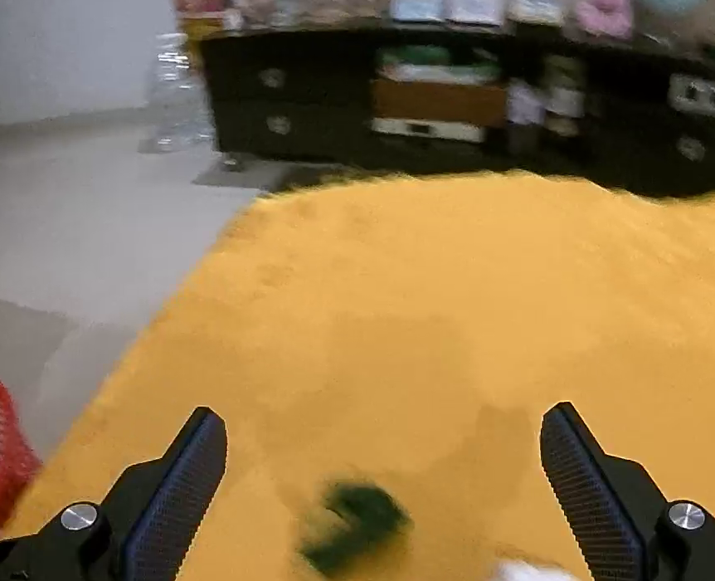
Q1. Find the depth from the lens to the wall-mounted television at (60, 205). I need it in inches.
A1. I'd need a view that shows the wall-mounted television, and this one doesn't.

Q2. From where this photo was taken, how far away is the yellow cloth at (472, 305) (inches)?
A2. 15.9 inches.

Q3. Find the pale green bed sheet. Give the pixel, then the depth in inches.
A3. I don't see any pale green bed sheet in this image.

